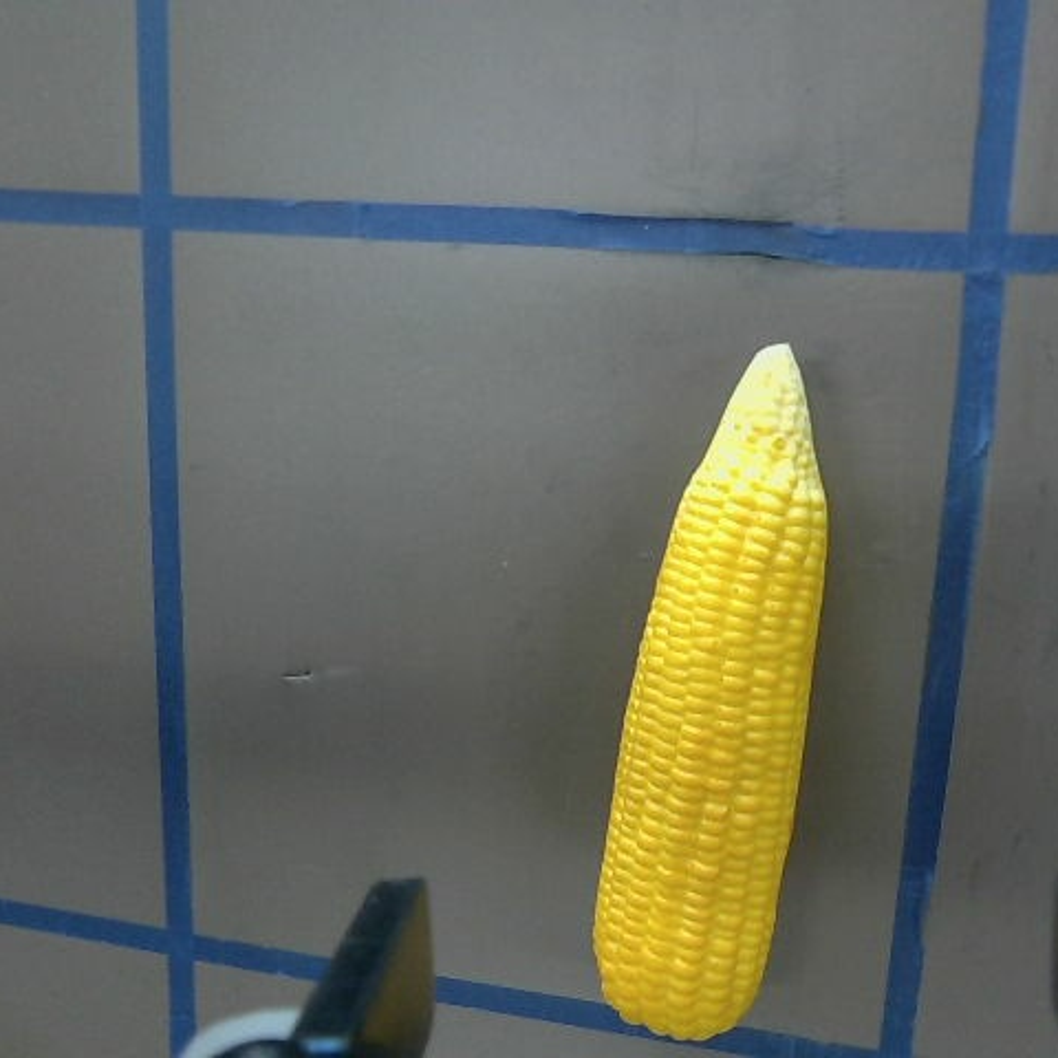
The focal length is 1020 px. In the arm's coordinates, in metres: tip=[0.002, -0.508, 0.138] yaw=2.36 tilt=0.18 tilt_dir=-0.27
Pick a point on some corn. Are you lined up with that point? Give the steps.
Corn: pixel (719, 699)
Spot straight below the gripper: (763, 693)
Gap right in the picture ≈ -0.011 m
Gap up in the picture ≈ -0.001 m
Picture right, in the arm's axes = (cos(yaw), sin(yaw)) = (cos(2.36), sin(2.36)) = (-0.710, 0.704)
Picture up, in the arm's axes = (-sin(yaw), cos(yaw)) = (-0.704, -0.710)
Move = gap right * picture right + gap up * picture up = -0.011 * (-0.710, 0.704) + (-0.001) * (-0.704, -0.710) = (0.009, -0.007) m
Goal = tip + move = (0.002, -0.508) + (0.009, -0.007) = (0.011, -0.515) m
Length of the move = sqrt(0.009^2 + (-0.007)^2) = 0.011 m
Lined up (within 0.02 m)? 0.011 < 0.02, so yes
